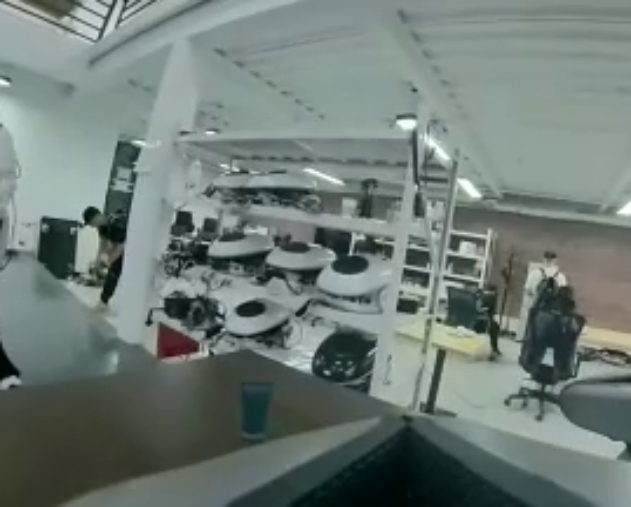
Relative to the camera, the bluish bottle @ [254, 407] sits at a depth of 43 cm.
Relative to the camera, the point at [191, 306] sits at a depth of 231 cm.
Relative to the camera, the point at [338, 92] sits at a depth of 356 cm.
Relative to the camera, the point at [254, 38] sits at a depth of 244 cm.
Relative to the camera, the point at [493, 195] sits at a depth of 428 cm.
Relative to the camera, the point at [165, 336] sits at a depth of 270 cm.
